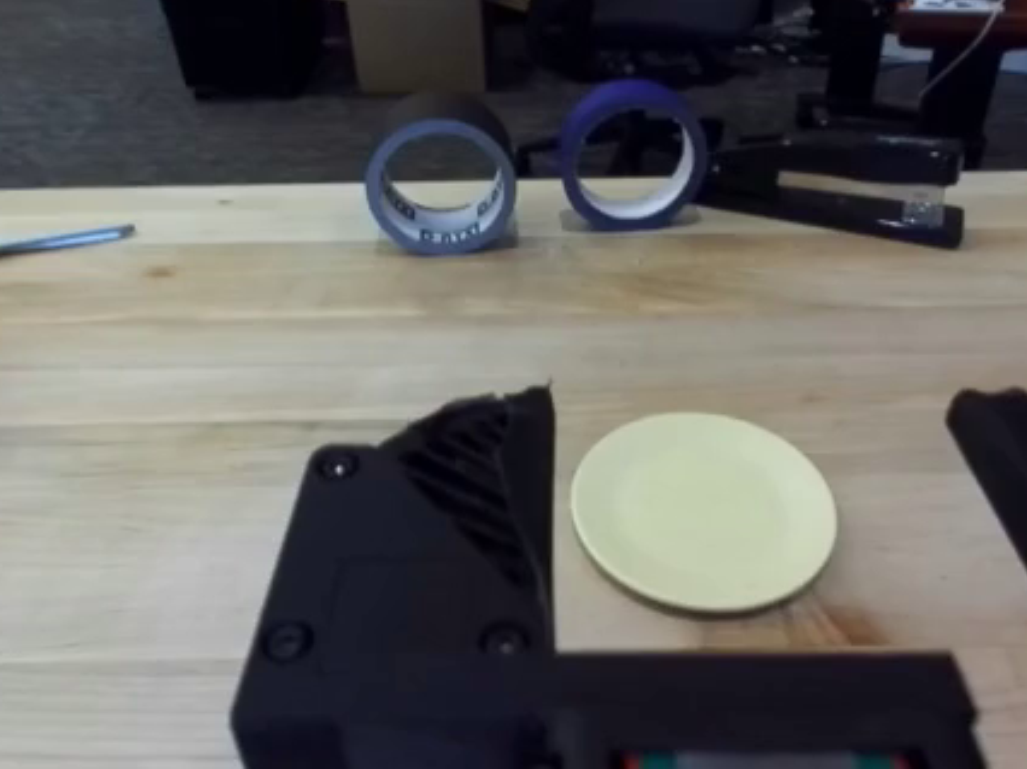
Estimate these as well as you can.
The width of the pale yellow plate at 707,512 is 11.5 centimeters.
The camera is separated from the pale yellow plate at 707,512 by 38.8 centimeters.
